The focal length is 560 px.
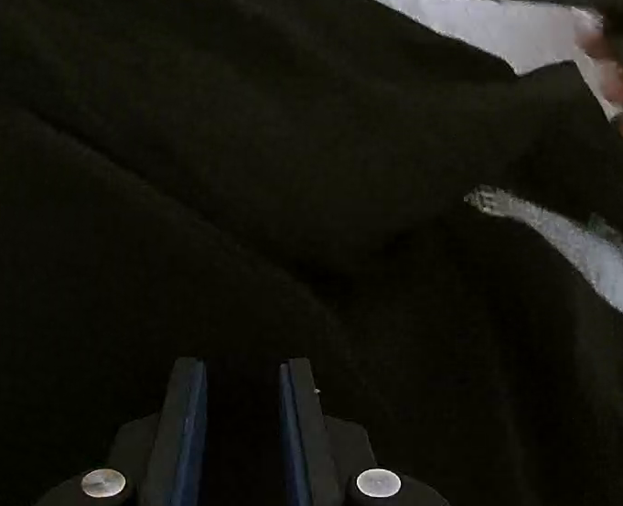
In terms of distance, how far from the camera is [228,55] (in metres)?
0.175

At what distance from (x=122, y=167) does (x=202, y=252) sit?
30mm

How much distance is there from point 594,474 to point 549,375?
1.76 inches

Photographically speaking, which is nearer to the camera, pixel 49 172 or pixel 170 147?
pixel 49 172

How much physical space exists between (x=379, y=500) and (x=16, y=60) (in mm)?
135

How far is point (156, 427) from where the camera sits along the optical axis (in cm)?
9.1

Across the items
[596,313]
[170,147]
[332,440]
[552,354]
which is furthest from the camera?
[596,313]

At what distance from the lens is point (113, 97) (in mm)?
142

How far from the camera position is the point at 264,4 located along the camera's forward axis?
197mm

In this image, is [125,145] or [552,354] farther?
[552,354]

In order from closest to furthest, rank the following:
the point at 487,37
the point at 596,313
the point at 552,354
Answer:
the point at 552,354 < the point at 596,313 < the point at 487,37

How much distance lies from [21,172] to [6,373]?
4.8cm

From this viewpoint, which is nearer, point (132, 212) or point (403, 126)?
point (132, 212)

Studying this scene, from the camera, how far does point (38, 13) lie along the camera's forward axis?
5.59 inches

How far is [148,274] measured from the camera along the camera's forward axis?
4.92 inches

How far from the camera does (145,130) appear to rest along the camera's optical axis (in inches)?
5.61

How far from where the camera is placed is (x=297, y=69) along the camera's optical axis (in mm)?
185

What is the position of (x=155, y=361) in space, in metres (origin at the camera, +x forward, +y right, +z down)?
(0.119, -0.034, 0.024)

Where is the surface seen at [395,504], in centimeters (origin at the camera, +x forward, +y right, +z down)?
(7.4, 1.3, 3.6)

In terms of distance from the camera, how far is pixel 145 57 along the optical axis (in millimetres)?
157

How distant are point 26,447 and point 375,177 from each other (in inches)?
4.97

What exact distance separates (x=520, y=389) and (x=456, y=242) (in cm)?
5.6

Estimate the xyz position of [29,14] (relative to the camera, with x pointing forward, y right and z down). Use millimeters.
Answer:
(139, -81, -70)
